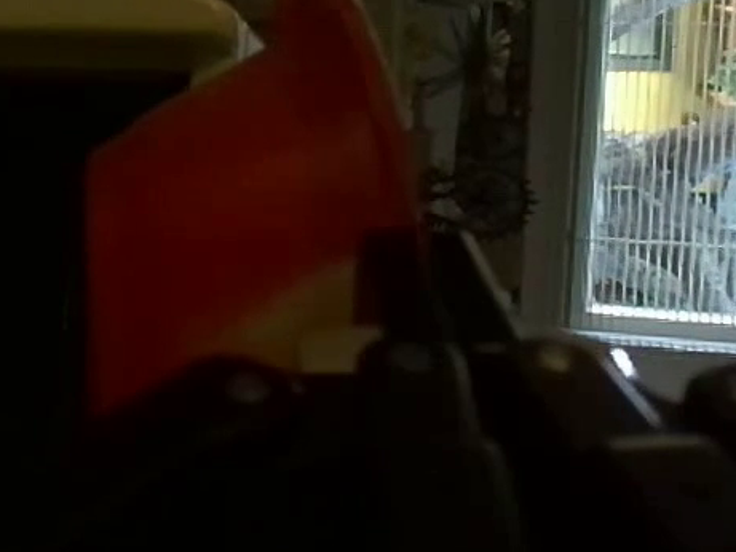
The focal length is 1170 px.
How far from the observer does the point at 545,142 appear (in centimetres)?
230.7

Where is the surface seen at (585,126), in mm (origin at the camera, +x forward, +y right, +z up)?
(2307, 407, 289)

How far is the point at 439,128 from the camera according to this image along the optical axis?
2.123 meters

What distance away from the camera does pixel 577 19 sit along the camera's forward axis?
222.5cm

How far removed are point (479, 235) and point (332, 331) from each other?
2.013 m

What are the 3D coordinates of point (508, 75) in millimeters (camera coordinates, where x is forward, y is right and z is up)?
(2264, 261, 383)

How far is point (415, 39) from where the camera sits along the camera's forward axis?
2.099 meters

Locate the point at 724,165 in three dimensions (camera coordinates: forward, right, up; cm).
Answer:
(236.8, 67.3, 21.9)

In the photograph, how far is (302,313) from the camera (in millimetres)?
172

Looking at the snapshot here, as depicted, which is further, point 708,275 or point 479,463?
point 708,275

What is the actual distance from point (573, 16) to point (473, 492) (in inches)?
87.11

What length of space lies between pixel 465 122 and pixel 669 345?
678 mm

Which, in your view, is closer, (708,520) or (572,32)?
(708,520)

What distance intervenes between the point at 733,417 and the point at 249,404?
0.157 ft

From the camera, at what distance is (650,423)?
12.2cm

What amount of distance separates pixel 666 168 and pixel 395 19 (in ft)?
2.334

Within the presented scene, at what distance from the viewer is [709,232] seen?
7.899ft

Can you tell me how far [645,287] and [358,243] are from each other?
2333 mm

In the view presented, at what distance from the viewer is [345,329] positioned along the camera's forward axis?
6.59 inches

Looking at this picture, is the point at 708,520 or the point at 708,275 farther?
the point at 708,275

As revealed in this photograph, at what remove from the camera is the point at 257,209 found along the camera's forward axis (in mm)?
181
